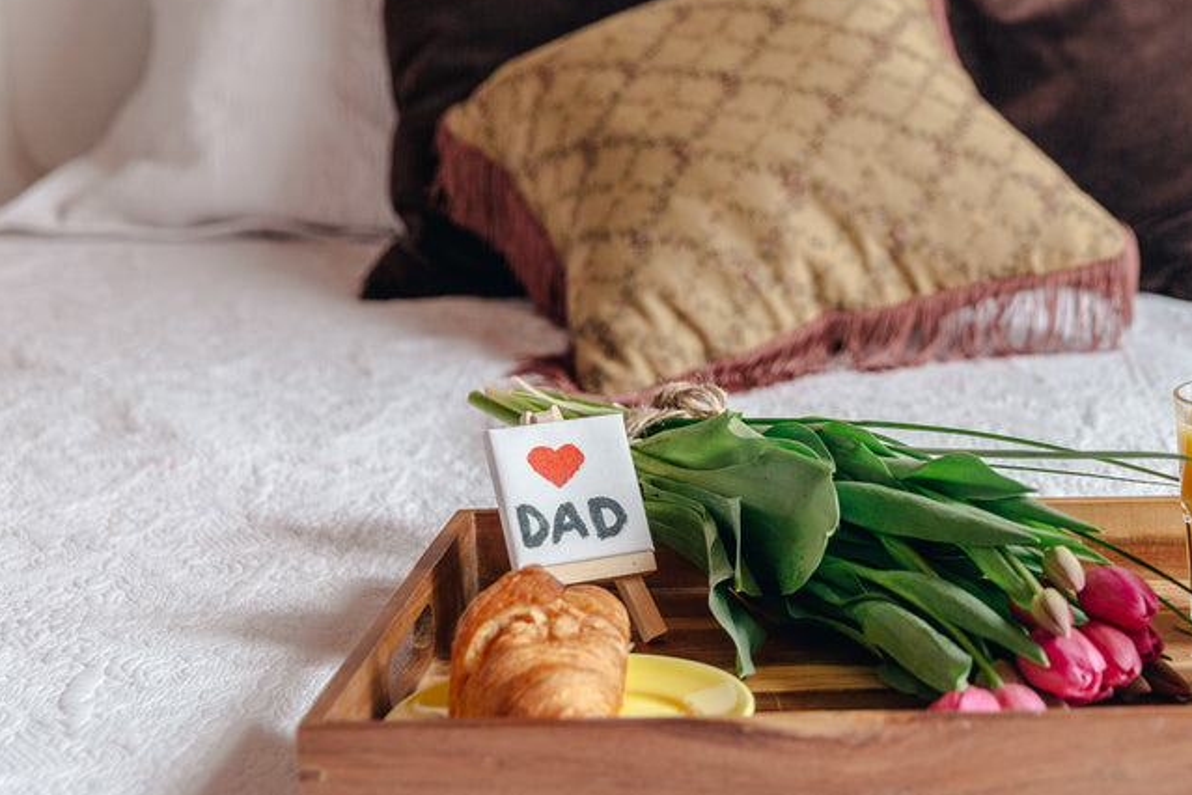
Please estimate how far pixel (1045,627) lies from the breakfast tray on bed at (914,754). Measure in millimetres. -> Around 89 millimetres, point to point.
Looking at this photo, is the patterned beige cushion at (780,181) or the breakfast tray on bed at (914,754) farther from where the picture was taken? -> I think the patterned beige cushion.
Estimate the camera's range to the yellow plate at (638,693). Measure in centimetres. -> Around 85.6 centimetres.
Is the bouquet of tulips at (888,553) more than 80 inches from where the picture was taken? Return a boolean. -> False
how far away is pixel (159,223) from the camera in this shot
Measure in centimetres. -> Approximately 193.6 centimetres.
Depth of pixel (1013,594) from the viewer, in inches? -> Pixel (1013,594) sits about 33.3 inches away.
